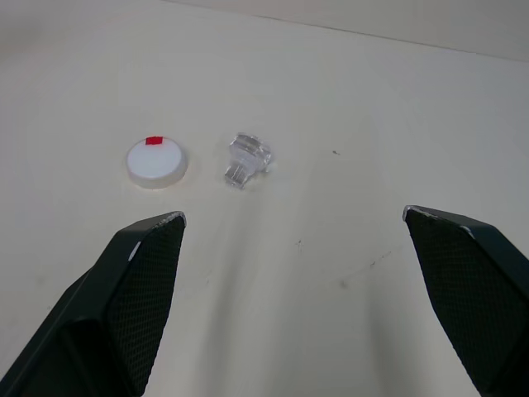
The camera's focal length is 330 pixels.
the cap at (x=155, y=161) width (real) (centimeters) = 4
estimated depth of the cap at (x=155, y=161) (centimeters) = 22
